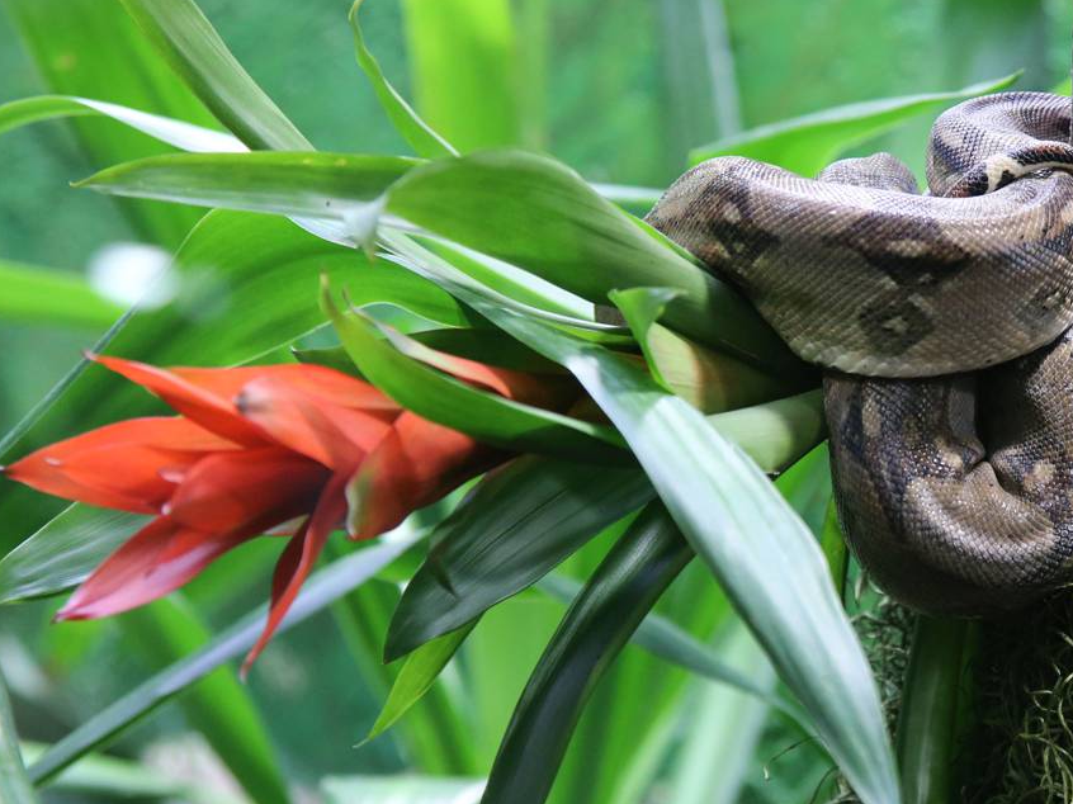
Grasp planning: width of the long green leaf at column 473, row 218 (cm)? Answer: 4.4 cm
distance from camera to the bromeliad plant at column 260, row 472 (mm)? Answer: 588 mm
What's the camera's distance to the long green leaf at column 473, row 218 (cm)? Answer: 64.4 cm
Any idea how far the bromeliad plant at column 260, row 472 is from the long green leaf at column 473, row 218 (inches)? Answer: 5.7 in
